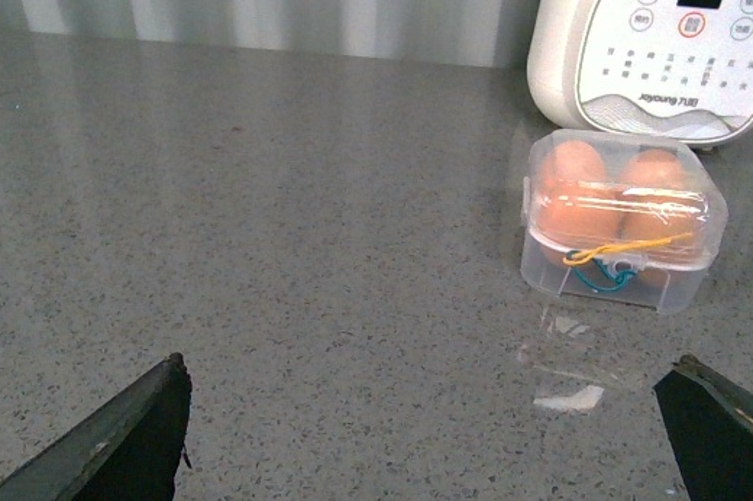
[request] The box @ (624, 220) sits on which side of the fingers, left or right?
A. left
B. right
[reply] B. right
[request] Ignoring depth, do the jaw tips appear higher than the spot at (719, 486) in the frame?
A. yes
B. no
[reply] A. yes
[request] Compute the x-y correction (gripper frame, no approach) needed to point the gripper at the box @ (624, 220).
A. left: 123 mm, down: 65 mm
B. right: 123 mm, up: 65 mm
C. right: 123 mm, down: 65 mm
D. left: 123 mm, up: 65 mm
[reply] C. right: 123 mm, down: 65 mm
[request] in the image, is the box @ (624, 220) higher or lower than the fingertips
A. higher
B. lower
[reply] A. higher
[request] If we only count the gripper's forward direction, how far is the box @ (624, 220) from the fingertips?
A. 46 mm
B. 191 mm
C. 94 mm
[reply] B. 191 mm
